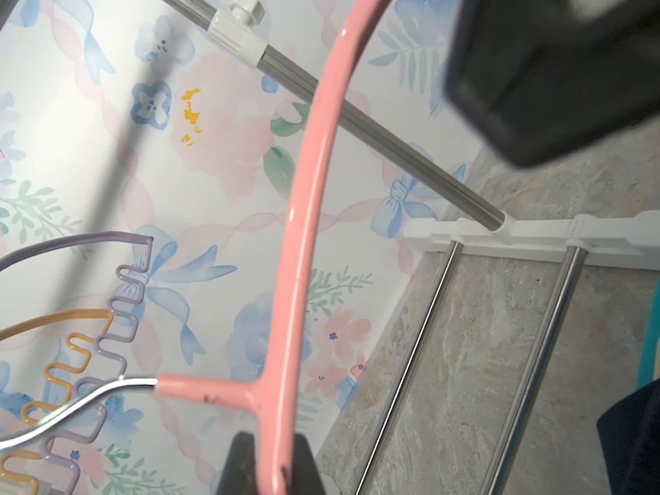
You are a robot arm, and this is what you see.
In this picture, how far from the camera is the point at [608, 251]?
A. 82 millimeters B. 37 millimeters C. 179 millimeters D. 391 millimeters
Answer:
D. 391 millimeters
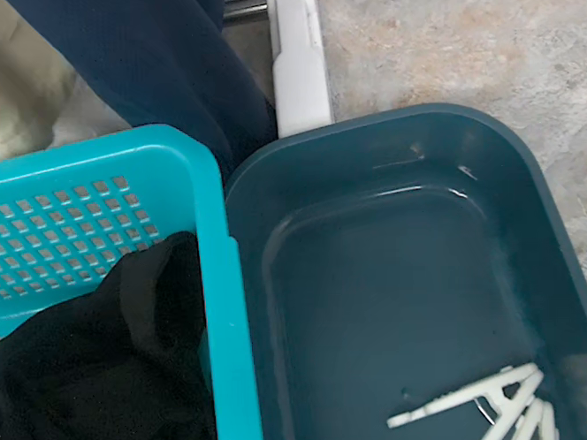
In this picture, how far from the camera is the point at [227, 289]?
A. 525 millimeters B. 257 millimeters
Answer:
B. 257 millimeters
